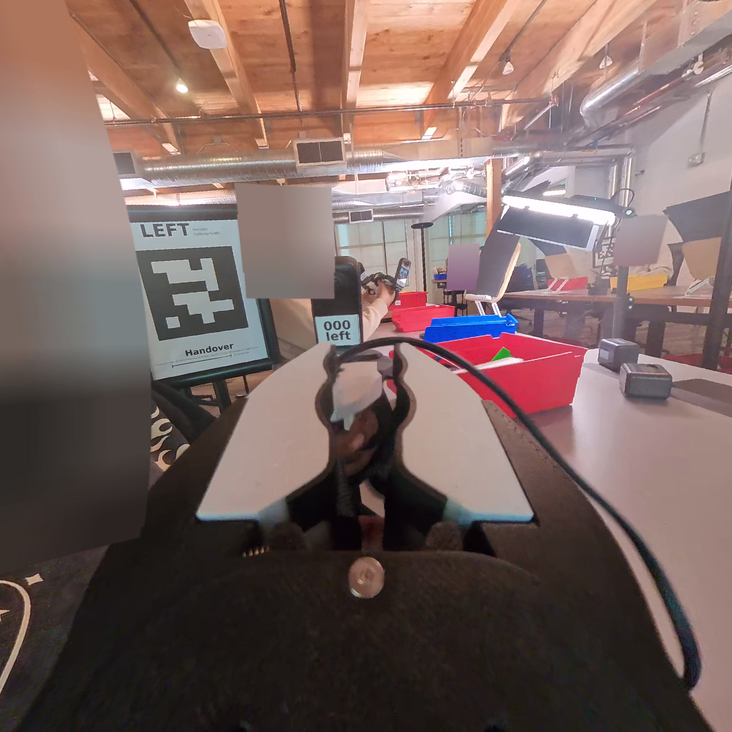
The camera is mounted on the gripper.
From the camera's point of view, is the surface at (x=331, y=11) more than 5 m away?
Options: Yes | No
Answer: No
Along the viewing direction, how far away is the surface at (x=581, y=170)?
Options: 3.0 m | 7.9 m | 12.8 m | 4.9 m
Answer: 4.9 m
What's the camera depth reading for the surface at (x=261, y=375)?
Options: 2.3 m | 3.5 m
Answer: 3.5 m
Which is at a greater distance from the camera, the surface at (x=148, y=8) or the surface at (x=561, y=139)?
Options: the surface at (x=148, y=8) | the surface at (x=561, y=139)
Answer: the surface at (x=561, y=139)
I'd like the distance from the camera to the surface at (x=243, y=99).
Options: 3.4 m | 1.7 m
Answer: 3.4 m
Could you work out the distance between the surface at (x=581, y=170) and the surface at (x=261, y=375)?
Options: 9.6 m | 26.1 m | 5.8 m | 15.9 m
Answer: 5.8 m
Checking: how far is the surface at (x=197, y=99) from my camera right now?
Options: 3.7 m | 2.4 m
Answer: 3.7 m
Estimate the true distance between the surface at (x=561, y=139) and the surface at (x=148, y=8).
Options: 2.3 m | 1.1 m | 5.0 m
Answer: 5.0 m
